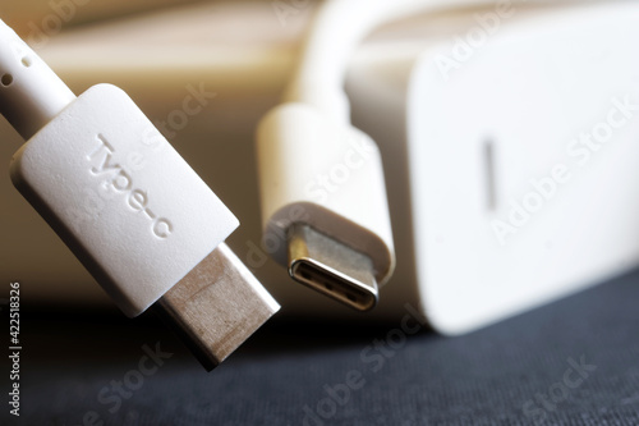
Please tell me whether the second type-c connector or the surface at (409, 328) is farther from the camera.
For the second type-c connector versus the surface at (409, 328), the deeper object is the surface at (409, 328).
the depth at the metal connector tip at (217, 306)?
From the lens, the metal connector tip at (217, 306) is about 11.5 cm away.
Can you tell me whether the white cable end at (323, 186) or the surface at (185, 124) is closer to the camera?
Of the white cable end at (323, 186) and the surface at (185, 124), the camera is closer to the white cable end at (323, 186).
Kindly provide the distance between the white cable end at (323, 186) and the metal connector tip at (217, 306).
In the real scene, the white cable end at (323, 186) and the metal connector tip at (217, 306) are separated by 1.6 cm, point to point.
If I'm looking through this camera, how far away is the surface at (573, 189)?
The surface at (573, 189) lies at roughly 16.7 cm from the camera.
